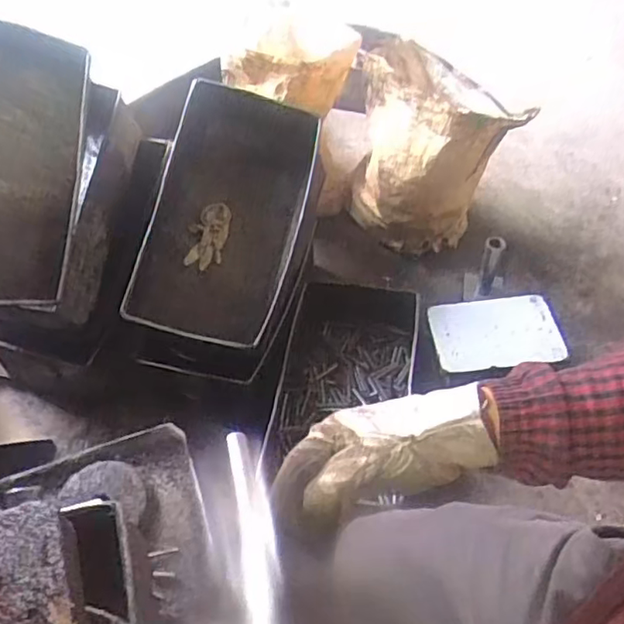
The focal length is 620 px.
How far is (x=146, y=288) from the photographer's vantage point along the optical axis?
156.3cm

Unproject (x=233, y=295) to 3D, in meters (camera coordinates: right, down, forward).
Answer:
(-0.207, -0.044, 1.619)

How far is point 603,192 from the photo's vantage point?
2164 millimetres

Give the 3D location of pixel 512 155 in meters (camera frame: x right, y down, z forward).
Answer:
(0.734, -0.573, 2.247)

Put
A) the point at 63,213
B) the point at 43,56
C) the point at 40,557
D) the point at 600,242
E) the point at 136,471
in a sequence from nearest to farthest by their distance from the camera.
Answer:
the point at 40,557
the point at 136,471
the point at 43,56
the point at 63,213
the point at 600,242

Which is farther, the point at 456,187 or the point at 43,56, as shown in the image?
the point at 456,187

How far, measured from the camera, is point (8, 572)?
0.443 m

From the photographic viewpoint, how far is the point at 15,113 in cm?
154.4

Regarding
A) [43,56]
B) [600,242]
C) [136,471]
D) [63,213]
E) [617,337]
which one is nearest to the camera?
[136,471]

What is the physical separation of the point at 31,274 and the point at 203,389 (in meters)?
0.523

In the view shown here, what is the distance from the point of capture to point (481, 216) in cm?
204.9

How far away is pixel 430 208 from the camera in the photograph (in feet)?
5.757

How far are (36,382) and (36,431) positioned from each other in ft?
0.417

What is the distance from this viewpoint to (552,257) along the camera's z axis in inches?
76.85

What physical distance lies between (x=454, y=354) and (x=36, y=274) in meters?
1.073

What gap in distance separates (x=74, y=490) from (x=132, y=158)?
3.582 ft

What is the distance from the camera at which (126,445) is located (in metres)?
1.063

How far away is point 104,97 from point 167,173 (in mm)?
277

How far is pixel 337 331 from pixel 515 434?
1180 mm

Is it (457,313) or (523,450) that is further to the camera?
(457,313)

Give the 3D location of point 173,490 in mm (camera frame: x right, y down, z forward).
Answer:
(-231, 298, 1027)

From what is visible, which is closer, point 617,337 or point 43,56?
point 43,56

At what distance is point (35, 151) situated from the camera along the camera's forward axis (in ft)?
4.997
